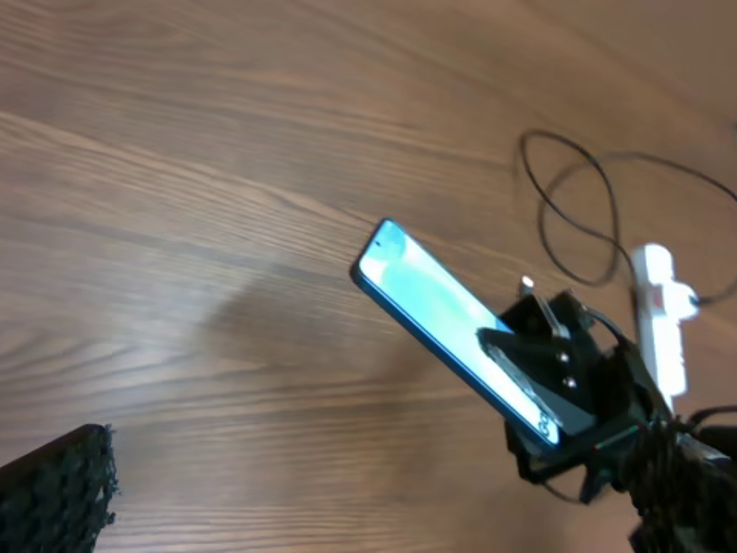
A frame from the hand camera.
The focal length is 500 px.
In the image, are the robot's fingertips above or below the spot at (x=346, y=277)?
below

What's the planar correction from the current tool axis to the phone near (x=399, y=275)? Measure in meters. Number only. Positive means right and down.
+0.023, +0.051

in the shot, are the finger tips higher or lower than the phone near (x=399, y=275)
lower

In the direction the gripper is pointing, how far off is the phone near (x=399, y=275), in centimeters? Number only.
18.3

